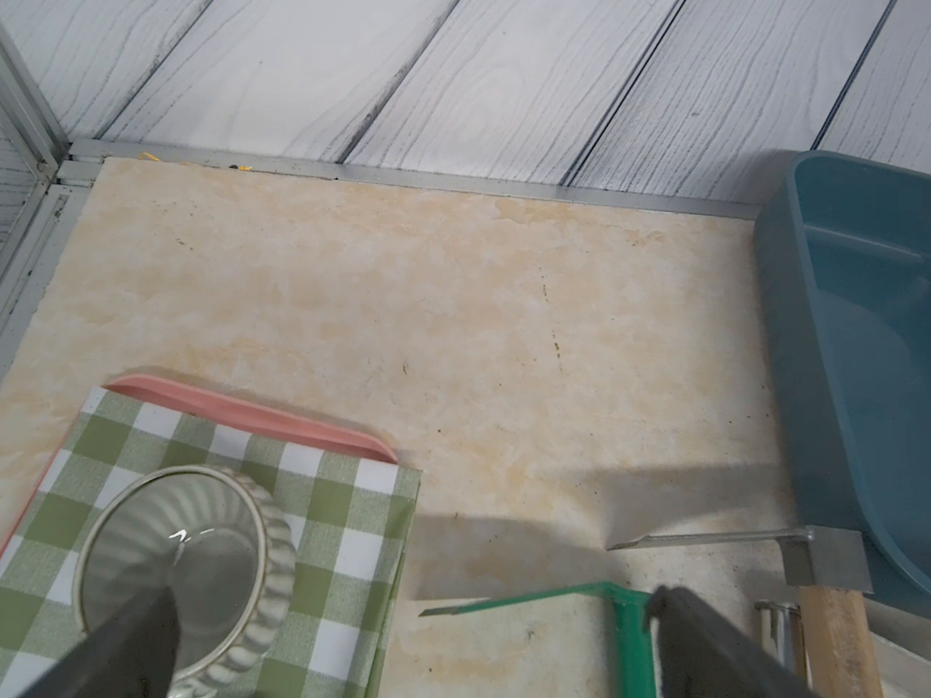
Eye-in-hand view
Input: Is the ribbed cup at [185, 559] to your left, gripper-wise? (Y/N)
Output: Y
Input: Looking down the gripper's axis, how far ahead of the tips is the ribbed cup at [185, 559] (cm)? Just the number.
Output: 13.6
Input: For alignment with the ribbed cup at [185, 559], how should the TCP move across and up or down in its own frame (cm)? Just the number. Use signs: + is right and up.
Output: (-12.5, -16.0)
